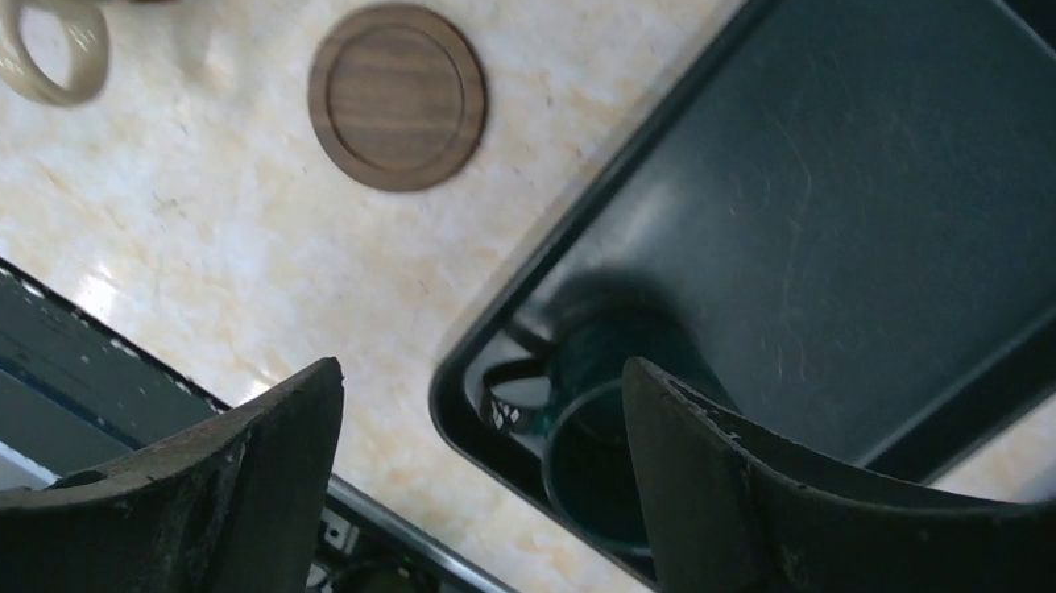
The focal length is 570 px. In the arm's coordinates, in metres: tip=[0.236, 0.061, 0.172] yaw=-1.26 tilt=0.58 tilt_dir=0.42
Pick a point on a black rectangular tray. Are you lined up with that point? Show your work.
Black rectangular tray: at (816, 208)
Spot straight below the gripper: (508, 243)
Offset right in the image ~ 0.152 m
Offset up in the image ~ 0.023 m
Image right, in the arm's axes = (cos(yaw), sin(yaw)) = (cos(-1.26), sin(-1.26)) = (0.306, -0.952)
Image up, in the arm's axes = (-sin(yaw), cos(yaw)) = (0.952, 0.306)
Move = offset right * image right + offset up * image up = 0.152 * (0.306, -0.952) + 0.023 * (0.952, 0.306) = (0.068, -0.138) m
New position = tip + move = (0.236, 0.061) + (0.068, -0.138) = (0.304, -0.077) m
Distance to move = sqrt(0.068**2 + (-0.138)**2) = 0.154 m
Lined up (within 0.02 m)? 0.154 >= 0.02, so no
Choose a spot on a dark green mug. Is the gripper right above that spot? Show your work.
Dark green mug: at (592, 355)
Spot straight below the gripper: (508, 243)
Offset right in the image ~ 0.043 m
Offset up in the image ~ -0.046 m
Image right, in the arm's axes = (cos(yaw), sin(yaw)) = (cos(-1.26), sin(-1.26)) = (0.306, -0.952)
Image up, in the arm's axes = (-sin(yaw), cos(yaw)) = (0.952, 0.306)
Move = offset right * image right + offset up * image up = 0.043 * (0.306, -0.952) + (-0.046) * (0.952, 0.306) = (-0.031, -0.055) m
New position = tip + move = (0.236, 0.061) + (-0.031, -0.055) = (0.205, 0.006) m
Distance to move = sqrt((-0.031)**2 + (-0.055)**2) = 0.063 m
Lined up (within 0.02 m)? 0.063 >= 0.02, so no
